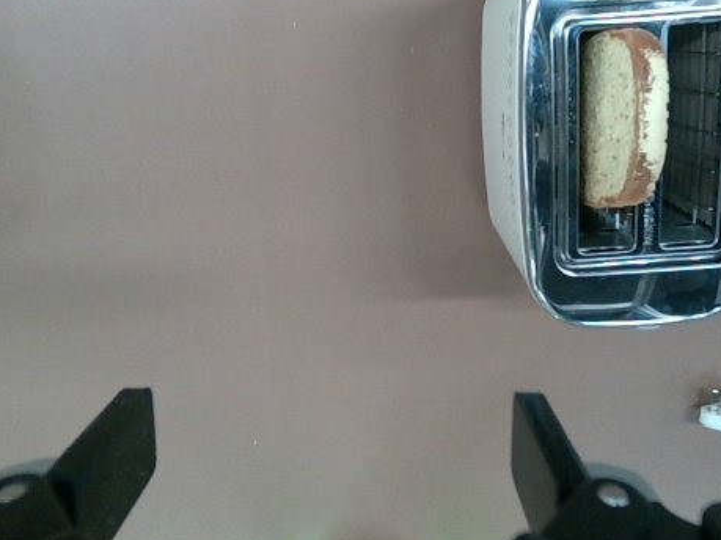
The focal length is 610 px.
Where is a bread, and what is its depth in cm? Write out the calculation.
Position in the image: (621, 68)
Edges: (623, 29), (623, 206)
Span in the image = 206 - 29 = 177 px
True span ≈ 10.3 cm
Distance from the camera = focal length · true span / span in the image = 610 · 10.3 / 177 = 35.5 cm
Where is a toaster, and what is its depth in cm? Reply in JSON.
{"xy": [669, 259], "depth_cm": 38.6}
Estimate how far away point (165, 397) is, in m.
0.611
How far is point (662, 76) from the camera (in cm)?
33.3
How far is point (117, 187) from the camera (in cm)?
56.2
